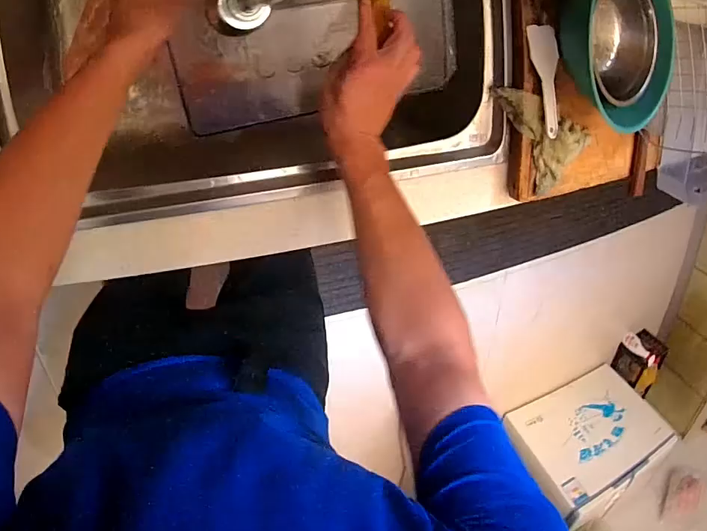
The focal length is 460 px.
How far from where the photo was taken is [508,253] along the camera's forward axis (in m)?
1.715

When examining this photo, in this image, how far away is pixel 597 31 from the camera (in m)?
0.574

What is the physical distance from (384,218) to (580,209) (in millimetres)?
1533

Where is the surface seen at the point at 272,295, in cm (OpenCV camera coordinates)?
(-13.3, 5.0, 75.6)

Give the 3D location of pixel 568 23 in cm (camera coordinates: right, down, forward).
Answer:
(31.8, -30.6, 52.2)

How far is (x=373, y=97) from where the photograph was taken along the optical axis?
443 millimetres

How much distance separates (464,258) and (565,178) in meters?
1.010

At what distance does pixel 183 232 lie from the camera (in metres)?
0.552

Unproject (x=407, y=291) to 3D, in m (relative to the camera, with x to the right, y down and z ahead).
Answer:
(0.050, 0.024, 0.424)

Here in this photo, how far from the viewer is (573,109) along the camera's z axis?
1.946 ft

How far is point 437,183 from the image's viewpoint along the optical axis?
61.6cm

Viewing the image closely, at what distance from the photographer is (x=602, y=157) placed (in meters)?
0.665

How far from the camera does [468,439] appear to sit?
0.311 metres

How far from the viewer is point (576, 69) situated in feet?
1.846
